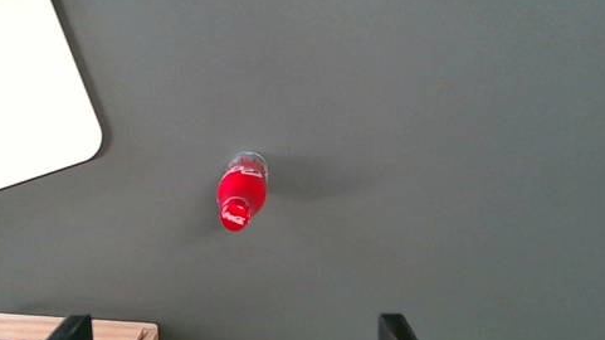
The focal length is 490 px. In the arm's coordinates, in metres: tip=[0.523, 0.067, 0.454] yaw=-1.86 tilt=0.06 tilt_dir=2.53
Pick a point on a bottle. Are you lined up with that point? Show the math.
Bottle: pixel (244, 190)
Where the gripper would land: (261, 132)
Error right in the picture ≈ -0.015 m
Error up in the picture ≈ -0.041 m
Picture right, in the arm's axes = (cos(yaw), sin(yaw)) = (cos(-1.86), sin(-1.86)) = (-0.285, -0.958)
Picture up, in the arm's axes = (-sin(yaw), cos(yaw)) = (0.958, -0.285)
Move = error right * picture right + error up * picture up = -0.015 * (-0.285, -0.958) + (-0.041) * (0.958, -0.285) = (-0.035, 0.026) m
Target = tip + move = (0.523, 0.067) + (-0.035, 0.026) = (0.488, 0.093) m
Distance to move = sqrt((-0.035)^2 + 0.026^2) = 0.044 m
Lined up (within 0.02 m)? 0.044 >= 0.02, so no
